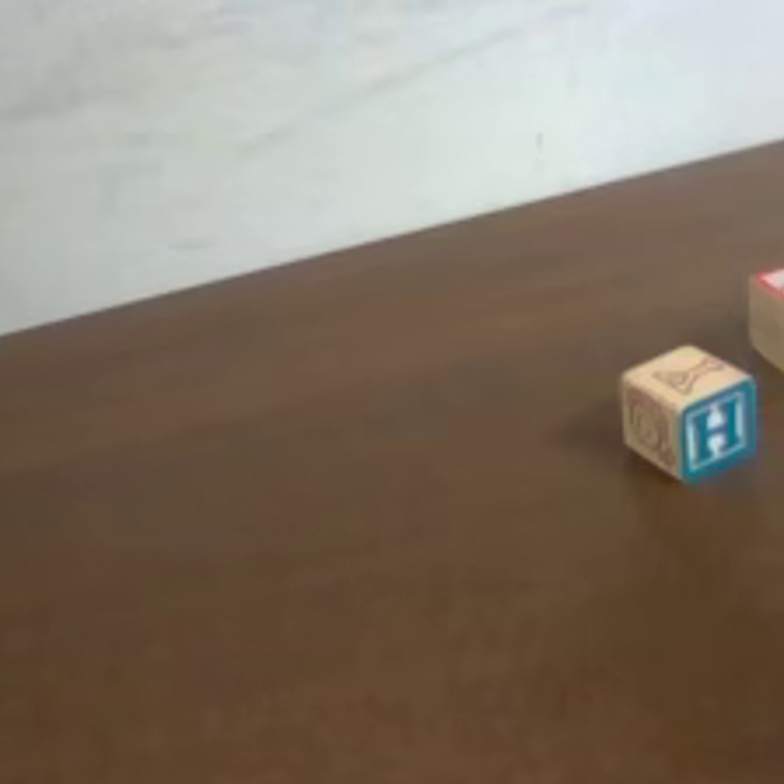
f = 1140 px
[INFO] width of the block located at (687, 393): 44 millimetres.
